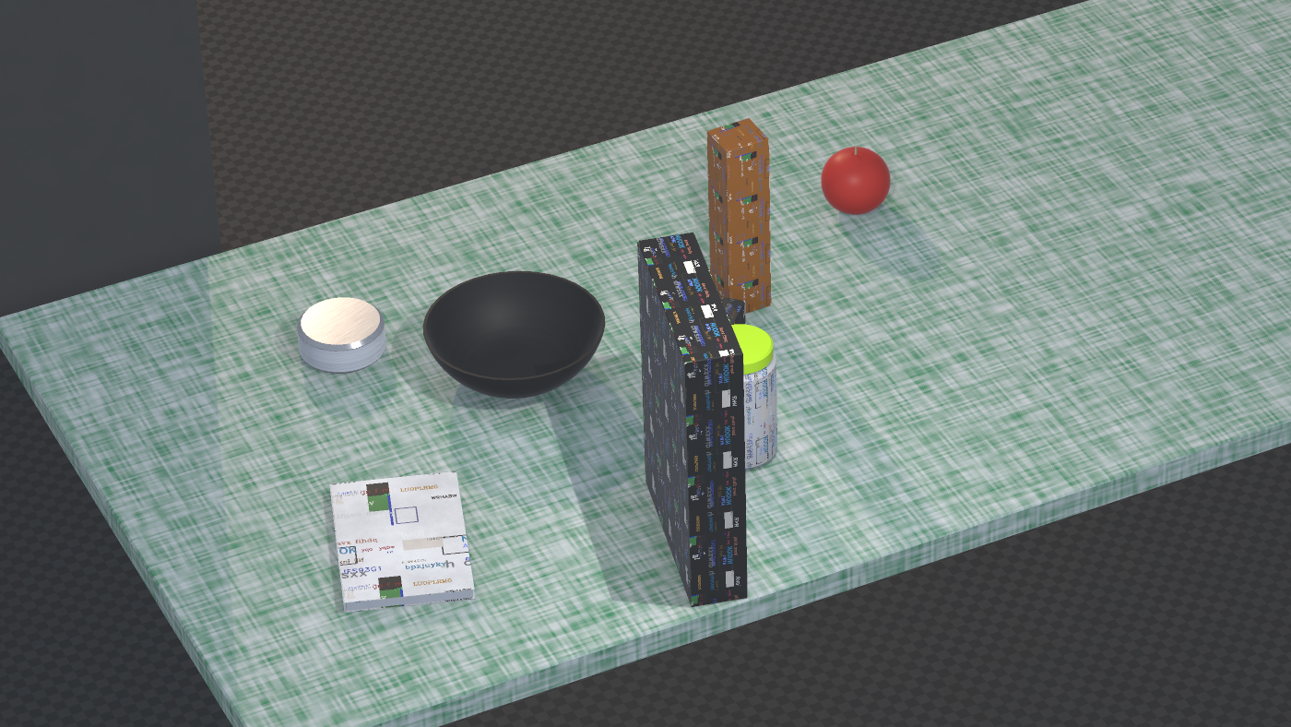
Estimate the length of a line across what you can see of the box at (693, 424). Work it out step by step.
Actual span ~ 33.6 cm
Edge pixels: (687, 233), (700, 605)
Span in pixels = sqrt((700 - 687)**2 + (605 - 233)**2) = 372 px
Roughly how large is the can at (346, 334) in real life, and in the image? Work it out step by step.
Actual span ~ 8.5 cm
Edge pixels: (298, 339), (385, 331)
Span in pixels = sqrt((385 - 298)**2 + (339 - 331)**2) = 87 px
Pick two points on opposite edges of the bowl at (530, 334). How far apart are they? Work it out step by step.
Actual span ~ 17.2 cm
Edge pixels: (423, 334), (602, 334)
Span in pixels = 602 - 423 = 179 px
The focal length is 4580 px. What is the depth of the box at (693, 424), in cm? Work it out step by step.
Depth = focal length * actual span / span in pixels = 4580 * 33.6 / 372 = 413.7 cm
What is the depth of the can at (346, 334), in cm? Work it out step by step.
Depth = focal length * actual span / span in pixels = 4580 * 8.5 / 87 = 447.5 cm
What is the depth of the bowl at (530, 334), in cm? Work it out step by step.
Depth = focal length * actual span / span in pixels = 4580 * 17.2 / 179 = 440.1 cm
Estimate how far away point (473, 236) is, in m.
4.62
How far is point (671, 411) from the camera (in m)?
4.08
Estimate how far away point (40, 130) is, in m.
5.62
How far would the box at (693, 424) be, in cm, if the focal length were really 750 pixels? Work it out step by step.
Depth = focal length * actual span / span in pixels = 750 * 33.6 / 372 = 67.7 cm
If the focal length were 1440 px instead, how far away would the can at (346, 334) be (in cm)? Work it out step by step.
Depth = focal length * actual span / span in pixels = 1440 * 8.5 / 87 = 140.7 cm
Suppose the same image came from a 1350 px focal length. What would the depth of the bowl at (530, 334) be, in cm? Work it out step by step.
Depth = focal length * actual span / span in pixels = 1350 * 17.2 / 179 = 129.7 cm
